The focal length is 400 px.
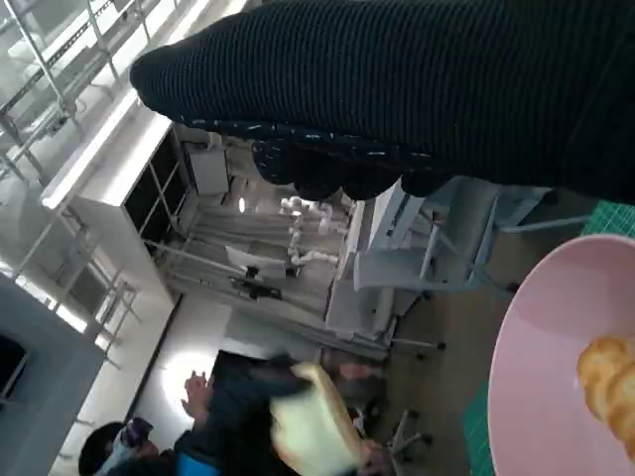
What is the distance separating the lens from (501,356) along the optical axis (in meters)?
0.337

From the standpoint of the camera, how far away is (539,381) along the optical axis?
32.9 centimetres

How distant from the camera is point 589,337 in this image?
0.317m

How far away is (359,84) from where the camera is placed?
0.096m

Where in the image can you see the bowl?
[566, 367]
